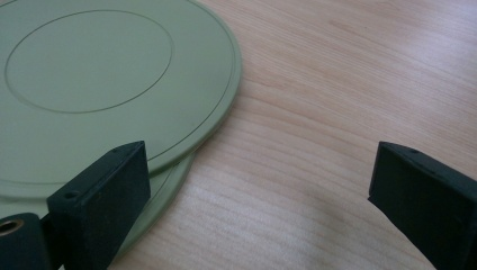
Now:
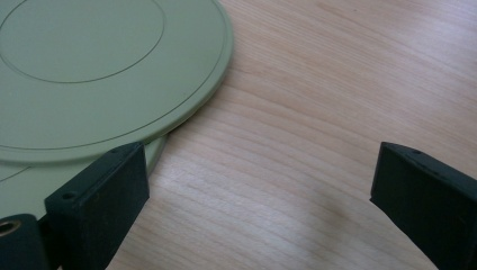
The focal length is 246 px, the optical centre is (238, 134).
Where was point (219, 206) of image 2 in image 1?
[252, 215]
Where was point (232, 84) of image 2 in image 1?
[255, 97]
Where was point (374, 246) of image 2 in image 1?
[406, 254]
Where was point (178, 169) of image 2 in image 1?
[209, 179]
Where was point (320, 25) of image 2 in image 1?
[334, 41]
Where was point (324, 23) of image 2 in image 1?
[338, 39]
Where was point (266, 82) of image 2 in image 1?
[287, 95]
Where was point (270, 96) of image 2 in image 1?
[293, 107]
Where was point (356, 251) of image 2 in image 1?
[389, 259]
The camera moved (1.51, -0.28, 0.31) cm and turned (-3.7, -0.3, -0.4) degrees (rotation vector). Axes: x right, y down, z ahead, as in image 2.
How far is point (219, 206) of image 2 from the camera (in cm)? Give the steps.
In image 1: (252, 215)
Lens distortion: small
Without the rotation = (252, 215) rotated by (3.7, 0.3, 0.4) degrees = (253, 198)
Disparity in x = 253 − 219 = 34 px
Pixels from centre = 253 − 238 = 15 px
Depth = (focal length × move right − pixels from centre × move ahead) ÷ disparity = (246 × 1.51 − 15 × 0.31) ÷ 34 = (371.46 − 4.65) ÷ 34 = 366.81 ÷ 34 = 10.8 cm
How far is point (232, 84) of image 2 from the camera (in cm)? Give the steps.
In image 1: (255, 97)
Lens distortion: small
Without the rotation = (255, 97) rotated by (3.7, 0.3, 0.4) degrees = (257, 81)
Disparity in x = 257 − 232 = 25 px
Pixels from centre = 257 − 238 = 19 px
Depth = (focal length × move right − pixels from centre × move ahead) ÷ disparity = (246 × 1.51 − 19 × 0.31) ÷ 25 = (371.46 − 5.89) ÷ 25 = 365.57 ÷ 25 = 14.6 cm
